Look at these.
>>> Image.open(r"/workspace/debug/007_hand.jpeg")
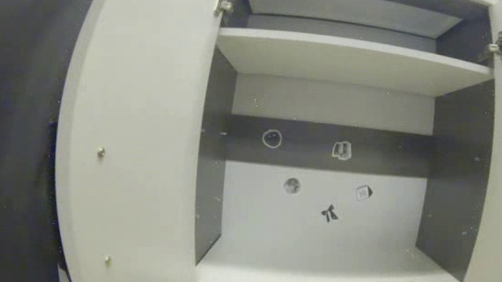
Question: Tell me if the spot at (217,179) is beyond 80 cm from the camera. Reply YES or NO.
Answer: NO

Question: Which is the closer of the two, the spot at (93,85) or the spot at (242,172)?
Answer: I'd say the spot at (93,85).

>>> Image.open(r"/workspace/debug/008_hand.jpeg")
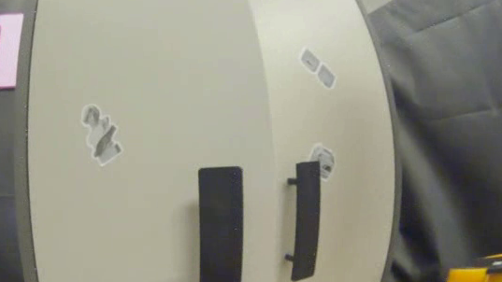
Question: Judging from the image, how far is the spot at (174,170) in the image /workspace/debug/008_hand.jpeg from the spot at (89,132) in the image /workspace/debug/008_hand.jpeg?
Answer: That's roughly 9.5 cm.

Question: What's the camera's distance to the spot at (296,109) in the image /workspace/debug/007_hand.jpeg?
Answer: Close to 68.4 cm.

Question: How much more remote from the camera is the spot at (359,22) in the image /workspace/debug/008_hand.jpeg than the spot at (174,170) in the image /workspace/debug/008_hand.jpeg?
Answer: Approximately 21.2 cm.

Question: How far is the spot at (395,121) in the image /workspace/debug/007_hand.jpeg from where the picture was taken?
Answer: Maybe 64.6 cm.

